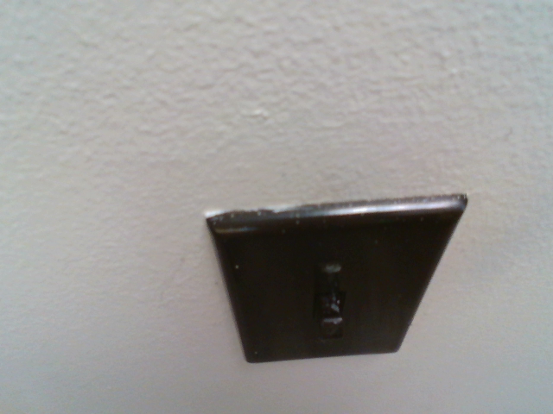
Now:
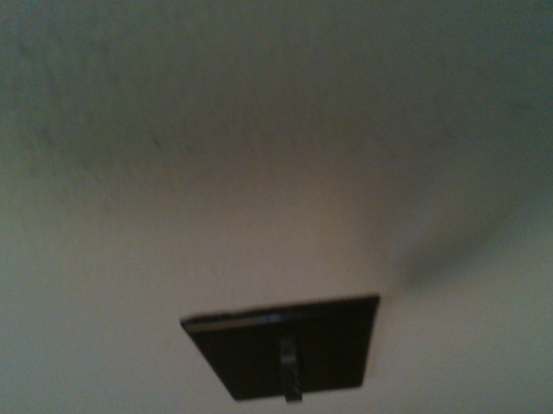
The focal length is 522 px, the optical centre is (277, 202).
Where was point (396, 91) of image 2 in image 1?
out of view
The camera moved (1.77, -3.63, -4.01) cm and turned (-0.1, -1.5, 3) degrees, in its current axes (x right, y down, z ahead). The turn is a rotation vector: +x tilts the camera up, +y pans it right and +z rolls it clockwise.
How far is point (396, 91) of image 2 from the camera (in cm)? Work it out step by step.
Match in image 1: out of view, so can't triangulate
Estimated depth ≈ 11.3 cm
